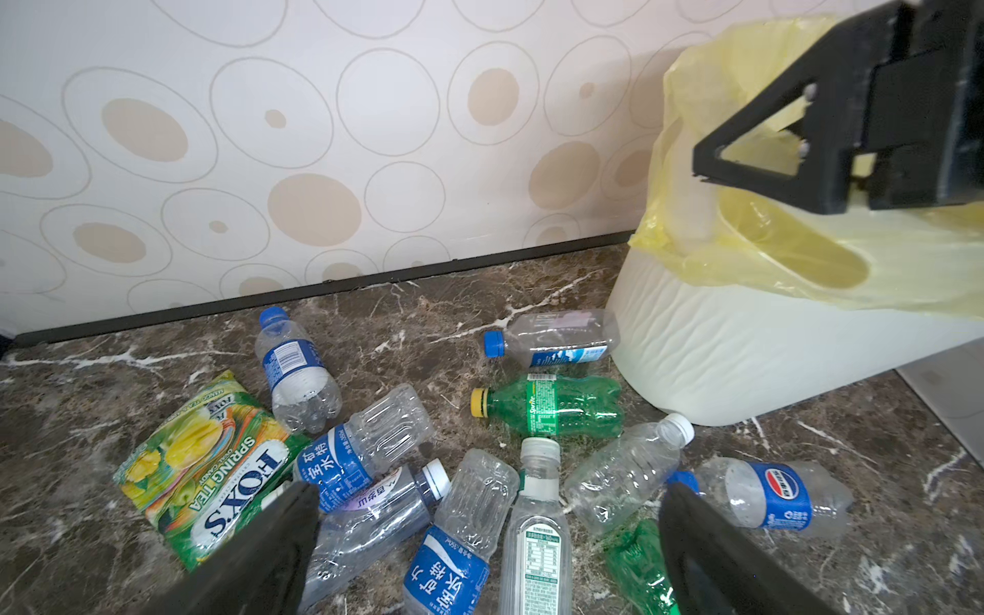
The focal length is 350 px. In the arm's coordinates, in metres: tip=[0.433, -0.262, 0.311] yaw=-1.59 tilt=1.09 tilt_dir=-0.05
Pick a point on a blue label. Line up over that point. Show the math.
Blue label: at (457, 564)
Going straight down, the gripper lands at: (467, 552)
Offset right in the image ≈ -0.007 m
Offset up in the image ≈ -0.008 m
Image right, in the arm's axes = (cos(yaw), sin(yaw)) = (cos(-1.59), sin(-1.59)) = (-0.019, -1.000)
Image up, in the arm's axes = (-sin(yaw), cos(yaw)) = (1.000, -0.019)
Move = offset right × image right + offset up × image up = -0.007 × (-0.019, -1.000) + (-0.008) × (1.000, -0.019) = (-0.008, 0.007) m
Target = tip + move = (0.433, -0.262) + (-0.008, 0.007) = (0.425, -0.255) m
Distance to move = √((-0.008)² + 0.007²) = 0.011 m
Lined up before the move (within 0.02 m)? 0.011 < 0.02, so yes
